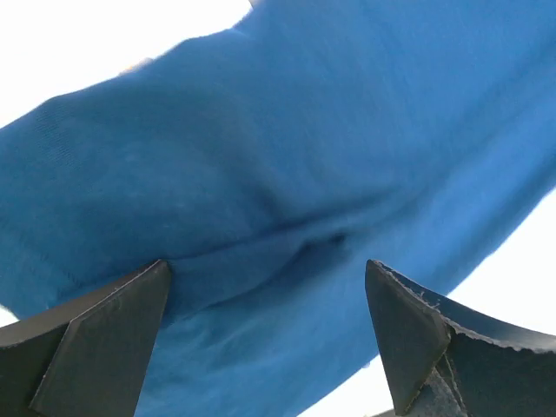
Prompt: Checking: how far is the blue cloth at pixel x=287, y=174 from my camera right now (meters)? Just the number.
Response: 0.146

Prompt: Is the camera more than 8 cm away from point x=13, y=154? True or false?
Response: true

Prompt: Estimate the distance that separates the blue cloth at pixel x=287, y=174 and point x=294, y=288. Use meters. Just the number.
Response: 0.060

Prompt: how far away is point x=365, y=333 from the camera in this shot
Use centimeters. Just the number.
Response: 21.2

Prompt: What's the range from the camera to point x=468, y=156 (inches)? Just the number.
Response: 7.6

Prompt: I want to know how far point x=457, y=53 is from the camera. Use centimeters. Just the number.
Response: 16.8

